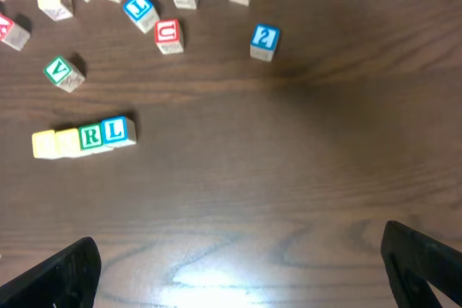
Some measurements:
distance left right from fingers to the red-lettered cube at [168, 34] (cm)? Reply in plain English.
Measured sideways from the fingers, the position of the red-lettered cube at [168, 34] is 8.1 cm left.
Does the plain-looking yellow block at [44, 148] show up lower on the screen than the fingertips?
No.
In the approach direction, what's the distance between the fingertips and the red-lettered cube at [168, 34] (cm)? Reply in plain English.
For the fingertips to be even with the red-lettered cube at [168, 34], the arm must advance 30.6 cm.
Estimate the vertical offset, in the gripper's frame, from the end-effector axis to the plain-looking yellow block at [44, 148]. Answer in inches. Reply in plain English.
In the gripper frame, the vertical correction needed to align with the plain-looking yellow block at [44, 148] is 2.6 in down.
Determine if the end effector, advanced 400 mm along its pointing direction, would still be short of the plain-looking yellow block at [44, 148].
no
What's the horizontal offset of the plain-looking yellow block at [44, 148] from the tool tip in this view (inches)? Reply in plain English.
The lateral shift required before the jaws line up with the plain-looking yellow block at [44, 148] is 9.2 in left.
